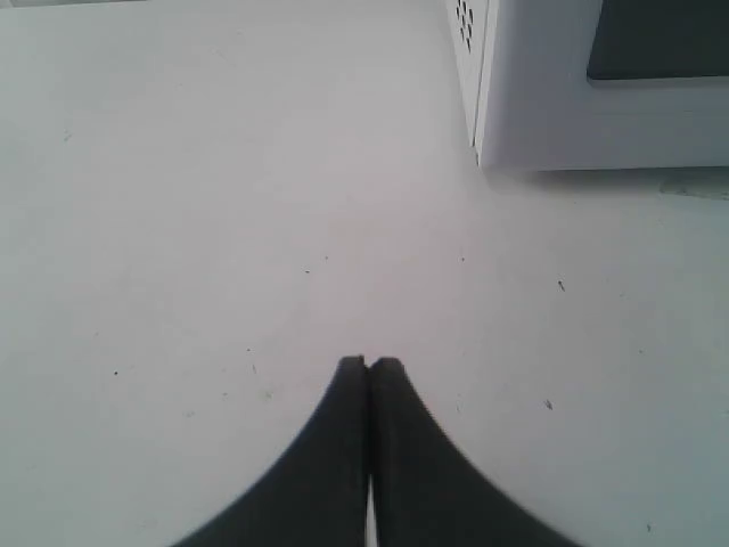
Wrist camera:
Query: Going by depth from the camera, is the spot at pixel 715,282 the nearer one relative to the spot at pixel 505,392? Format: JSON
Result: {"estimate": false}
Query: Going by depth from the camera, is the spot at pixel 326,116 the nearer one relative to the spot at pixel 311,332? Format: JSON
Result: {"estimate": false}
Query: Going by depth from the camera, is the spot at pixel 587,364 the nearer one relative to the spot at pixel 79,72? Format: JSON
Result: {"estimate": true}
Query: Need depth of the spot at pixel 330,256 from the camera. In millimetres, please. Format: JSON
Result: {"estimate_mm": 338}
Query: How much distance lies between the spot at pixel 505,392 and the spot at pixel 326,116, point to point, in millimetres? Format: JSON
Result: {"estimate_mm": 279}
